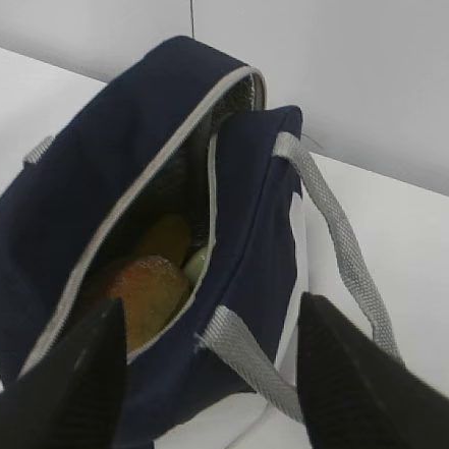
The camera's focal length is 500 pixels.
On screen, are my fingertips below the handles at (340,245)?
yes
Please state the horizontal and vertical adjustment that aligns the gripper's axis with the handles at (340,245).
7.6 cm to the right, then 5.3 cm down
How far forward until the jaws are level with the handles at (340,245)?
15.0 cm
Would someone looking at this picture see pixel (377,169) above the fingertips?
yes
